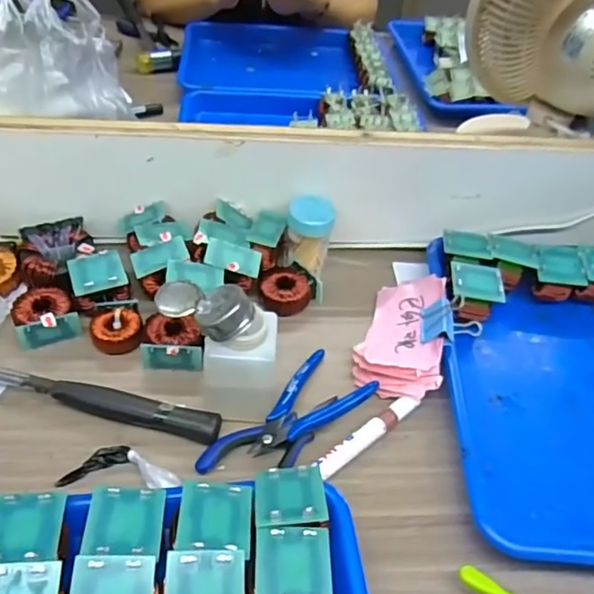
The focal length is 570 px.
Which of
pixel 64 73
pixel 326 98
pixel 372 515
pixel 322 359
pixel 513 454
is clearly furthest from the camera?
pixel 326 98

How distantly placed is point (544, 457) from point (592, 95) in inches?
14.70

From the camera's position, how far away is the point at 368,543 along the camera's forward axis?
1.296 feet

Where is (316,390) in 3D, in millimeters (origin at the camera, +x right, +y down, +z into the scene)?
(17, 81, 494)

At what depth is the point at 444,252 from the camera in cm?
56.8

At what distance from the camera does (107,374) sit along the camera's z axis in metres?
0.494

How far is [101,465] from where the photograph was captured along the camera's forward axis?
0.420m

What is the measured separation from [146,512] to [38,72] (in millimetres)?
471

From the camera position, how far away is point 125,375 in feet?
1.621

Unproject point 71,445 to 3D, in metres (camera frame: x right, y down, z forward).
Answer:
(-0.173, 0.114, 0.433)

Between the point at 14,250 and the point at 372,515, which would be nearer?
the point at 372,515

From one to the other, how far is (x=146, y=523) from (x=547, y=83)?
0.597 metres

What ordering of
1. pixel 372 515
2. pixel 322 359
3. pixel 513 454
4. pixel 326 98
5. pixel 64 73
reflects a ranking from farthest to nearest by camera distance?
pixel 326 98 > pixel 64 73 > pixel 322 359 > pixel 513 454 > pixel 372 515

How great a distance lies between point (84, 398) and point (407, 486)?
25.8cm

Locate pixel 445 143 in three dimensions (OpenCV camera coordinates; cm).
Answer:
(14.6, -15.1, 56.2)

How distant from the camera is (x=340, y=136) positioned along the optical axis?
543 millimetres

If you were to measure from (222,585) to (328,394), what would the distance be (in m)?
0.196

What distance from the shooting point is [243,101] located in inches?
31.94

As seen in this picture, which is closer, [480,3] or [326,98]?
[480,3]

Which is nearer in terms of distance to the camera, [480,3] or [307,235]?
[307,235]

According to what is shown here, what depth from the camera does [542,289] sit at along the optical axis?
57.4cm

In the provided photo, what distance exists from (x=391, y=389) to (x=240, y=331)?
0.155 m

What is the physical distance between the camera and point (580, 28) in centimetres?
57.8
